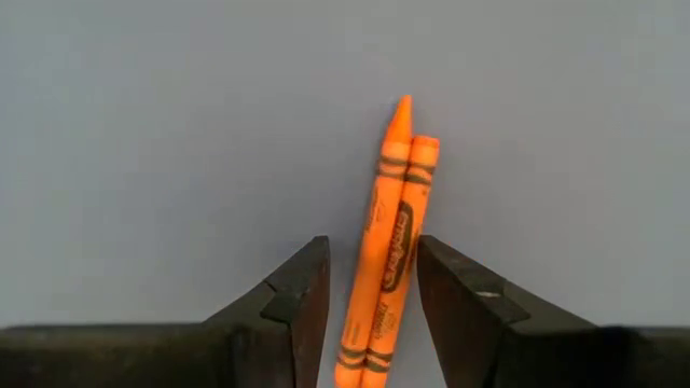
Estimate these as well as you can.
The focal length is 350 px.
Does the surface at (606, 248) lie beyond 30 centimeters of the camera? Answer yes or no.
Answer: No
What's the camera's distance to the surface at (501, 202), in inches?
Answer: 4.7 inches or so.
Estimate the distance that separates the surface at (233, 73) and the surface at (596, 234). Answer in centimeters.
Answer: Roughly 13.6 centimeters in a straight line.
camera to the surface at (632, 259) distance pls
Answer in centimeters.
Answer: 12.7 centimeters.
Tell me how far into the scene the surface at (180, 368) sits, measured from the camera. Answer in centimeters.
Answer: Depth: 3.6 centimeters.
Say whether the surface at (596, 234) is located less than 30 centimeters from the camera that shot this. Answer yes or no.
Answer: Yes
